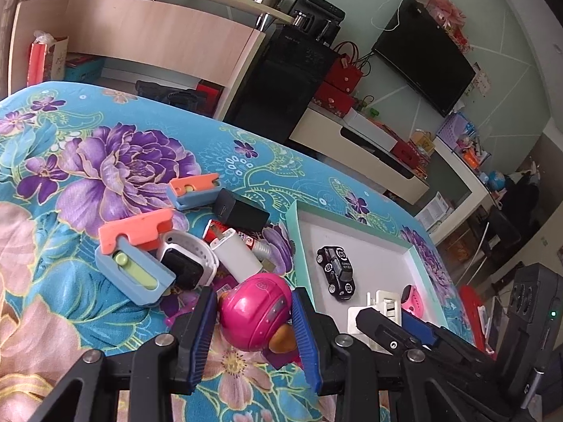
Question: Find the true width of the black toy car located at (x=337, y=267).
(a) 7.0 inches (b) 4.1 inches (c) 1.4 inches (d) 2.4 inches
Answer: (c) 1.4 inches

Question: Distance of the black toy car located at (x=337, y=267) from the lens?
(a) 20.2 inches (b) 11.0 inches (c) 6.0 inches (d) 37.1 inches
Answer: (b) 11.0 inches

